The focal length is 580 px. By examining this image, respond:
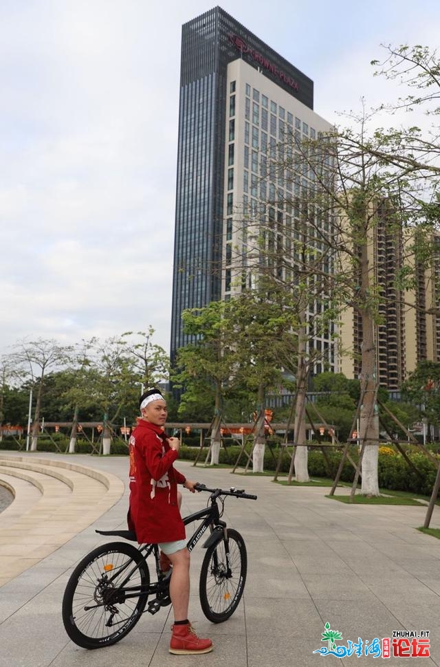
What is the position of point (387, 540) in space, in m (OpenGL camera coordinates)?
(2.68, -3.32, -9.31)

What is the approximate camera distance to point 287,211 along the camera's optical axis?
17797 mm

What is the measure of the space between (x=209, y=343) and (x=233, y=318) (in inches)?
189

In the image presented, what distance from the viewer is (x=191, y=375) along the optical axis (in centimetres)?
3033

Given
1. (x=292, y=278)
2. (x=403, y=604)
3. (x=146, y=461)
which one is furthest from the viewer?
(x=292, y=278)

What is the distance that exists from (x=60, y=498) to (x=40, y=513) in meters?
3.35

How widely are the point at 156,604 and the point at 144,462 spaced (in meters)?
1.11

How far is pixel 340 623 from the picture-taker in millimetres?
4859

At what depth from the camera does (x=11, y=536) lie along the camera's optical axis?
8.97 meters

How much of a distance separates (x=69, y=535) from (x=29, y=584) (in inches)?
119

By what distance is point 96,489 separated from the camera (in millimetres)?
17328

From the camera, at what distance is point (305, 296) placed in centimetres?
1659

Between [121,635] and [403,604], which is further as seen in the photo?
[403,604]

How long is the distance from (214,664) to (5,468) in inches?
1118

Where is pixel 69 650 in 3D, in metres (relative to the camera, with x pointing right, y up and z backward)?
(-1.07, -2.26, -4.14)

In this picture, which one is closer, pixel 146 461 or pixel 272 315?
pixel 146 461

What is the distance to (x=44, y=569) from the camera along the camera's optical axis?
6.52 meters

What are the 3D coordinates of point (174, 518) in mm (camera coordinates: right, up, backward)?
(-344, -1393, -4371)

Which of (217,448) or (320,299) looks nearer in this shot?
(320,299)

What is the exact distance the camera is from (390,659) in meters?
4.20

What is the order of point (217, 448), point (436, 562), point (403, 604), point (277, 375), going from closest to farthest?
point (403, 604) < point (436, 562) < point (277, 375) < point (217, 448)

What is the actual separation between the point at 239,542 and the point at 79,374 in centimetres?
4612

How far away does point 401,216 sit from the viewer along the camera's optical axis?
1138 centimetres
